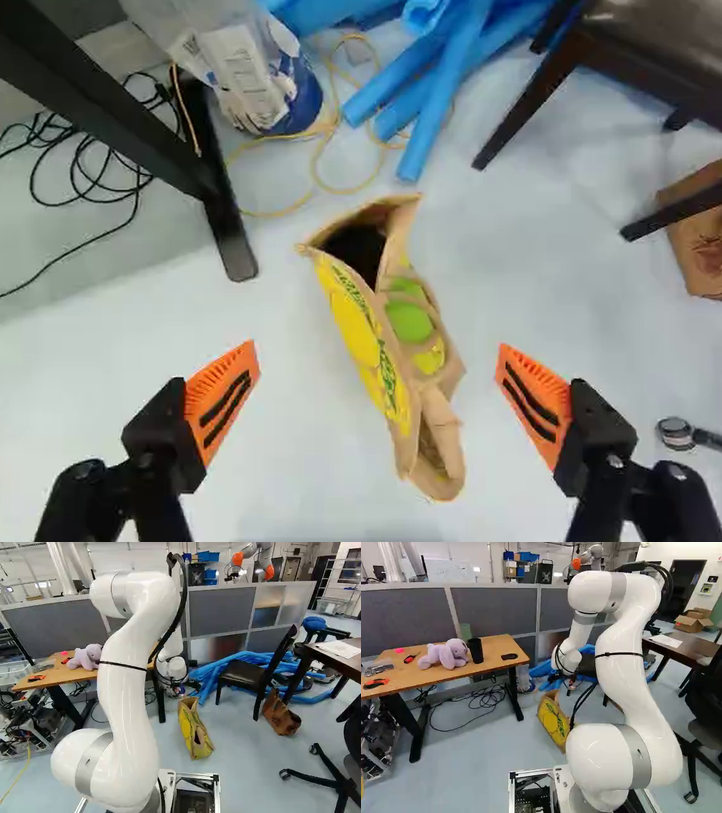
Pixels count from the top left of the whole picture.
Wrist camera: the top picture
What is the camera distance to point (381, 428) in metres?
0.708

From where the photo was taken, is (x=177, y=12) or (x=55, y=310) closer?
(x=177, y=12)

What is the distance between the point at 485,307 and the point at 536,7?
0.742 meters

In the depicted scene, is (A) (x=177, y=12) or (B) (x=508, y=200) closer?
(A) (x=177, y=12)

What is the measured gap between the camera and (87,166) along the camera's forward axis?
2.695 ft

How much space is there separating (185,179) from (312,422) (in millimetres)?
594

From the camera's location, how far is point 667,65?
37.4 centimetres

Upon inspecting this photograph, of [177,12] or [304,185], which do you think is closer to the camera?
[177,12]

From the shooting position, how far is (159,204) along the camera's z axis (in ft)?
2.631

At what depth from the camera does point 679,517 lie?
0.076 metres

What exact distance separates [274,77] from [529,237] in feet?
2.318

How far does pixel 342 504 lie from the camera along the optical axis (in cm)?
68.7

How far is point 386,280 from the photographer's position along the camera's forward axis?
1.584 feet

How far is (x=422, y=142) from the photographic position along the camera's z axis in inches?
26.86

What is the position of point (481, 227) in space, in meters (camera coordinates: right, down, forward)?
(0.312, -0.109, 0.772)

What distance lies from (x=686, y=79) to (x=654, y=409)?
2.472 feet

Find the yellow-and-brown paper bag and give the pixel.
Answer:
[392, 345]

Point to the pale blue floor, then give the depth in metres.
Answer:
(276, 464), 0.703 metres

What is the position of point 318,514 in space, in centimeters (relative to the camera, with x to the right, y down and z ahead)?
(-10.0, 58.0, 68.4)

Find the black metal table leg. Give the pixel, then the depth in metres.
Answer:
(153,131), 0.492 metres
